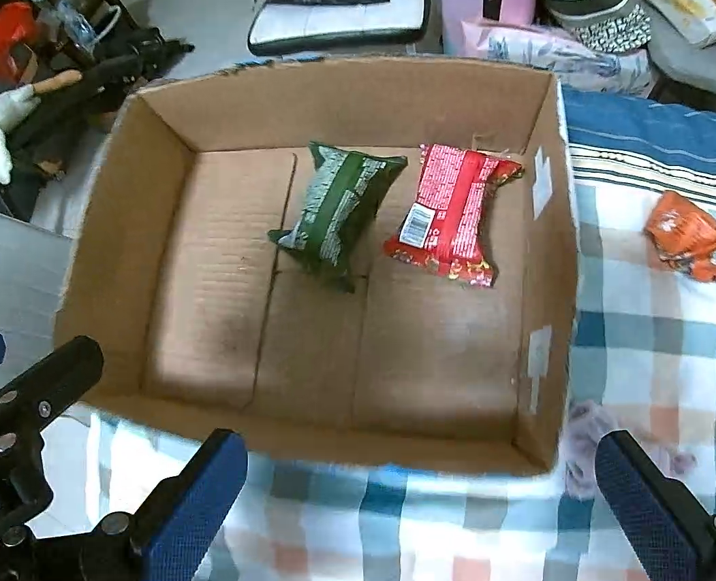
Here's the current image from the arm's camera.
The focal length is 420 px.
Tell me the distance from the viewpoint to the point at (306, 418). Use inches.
12.2 inches.
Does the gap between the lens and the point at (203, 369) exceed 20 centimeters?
Yes.
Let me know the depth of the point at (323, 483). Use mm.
293 millimeters.
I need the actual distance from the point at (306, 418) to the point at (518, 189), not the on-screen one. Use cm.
25.0 centimeters.
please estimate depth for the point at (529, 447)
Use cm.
22.3 centimeters.
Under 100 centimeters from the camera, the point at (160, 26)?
No.
